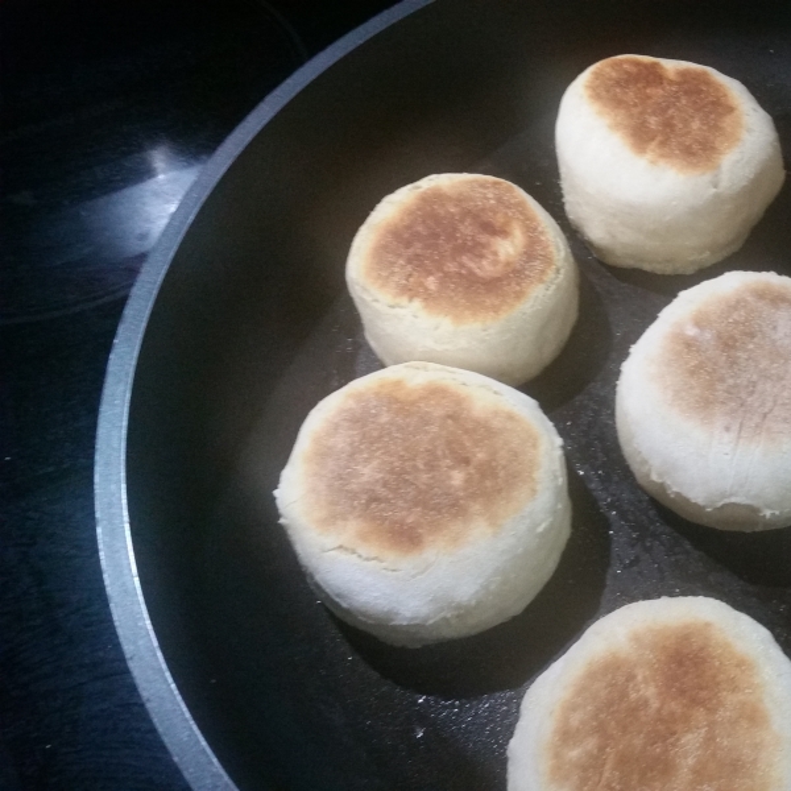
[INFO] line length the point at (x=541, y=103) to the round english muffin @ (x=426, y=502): 15.8 centimetres
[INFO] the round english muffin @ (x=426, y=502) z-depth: 32.4 centimetres
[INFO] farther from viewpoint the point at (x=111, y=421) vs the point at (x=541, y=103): The point at (x=541, y=103)
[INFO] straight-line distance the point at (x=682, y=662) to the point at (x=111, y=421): 15.4 centimetres
